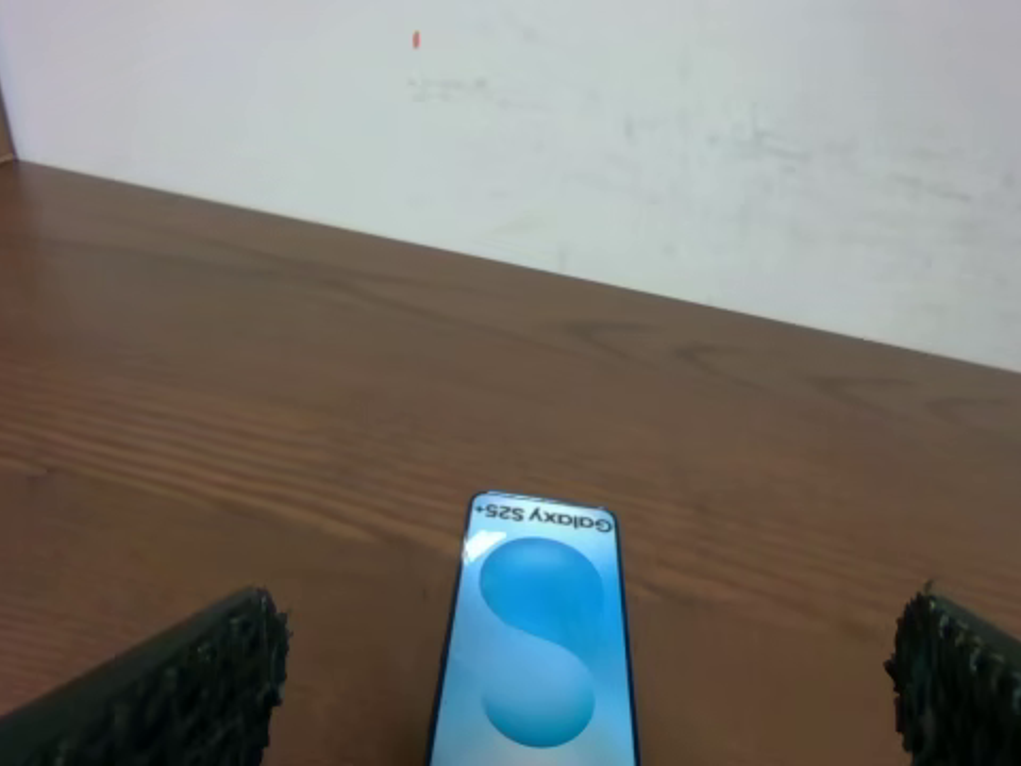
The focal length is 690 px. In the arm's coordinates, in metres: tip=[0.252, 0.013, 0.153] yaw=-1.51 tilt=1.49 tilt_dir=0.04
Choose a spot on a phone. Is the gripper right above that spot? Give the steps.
Phone: pixel (537, 677)
Where the gripper would land: below the picture
Offset right in the picture ≈ 0.008 m
Offset up in the picture ≈ 0.107 m
Picture right, in the arm's axes = (cos(yaw), sin(yaw)) = (cos(-1.51), sin(-1.51)) = (0.061, -0.998)
Picture up, in the arm's axes = (-sin(yaw), cos(yaw)) = (0.998, 0.061)
Move = offset right * picture right + offset up * picture up = 0.008 * (0.061, -0.998) + 0.107 * (0.998, 0.061) = (0.107, -0.001) m
Goal = tip + move = (0.252, 0.013) + (0.107, -0.001) = (0.359, 0.012) m
Distance to move = sqrt(0.107^2 + (-0.001)^2) = 0.107 m
Lined up (within 0.02 m)? 0.107 >= 0.02, so no
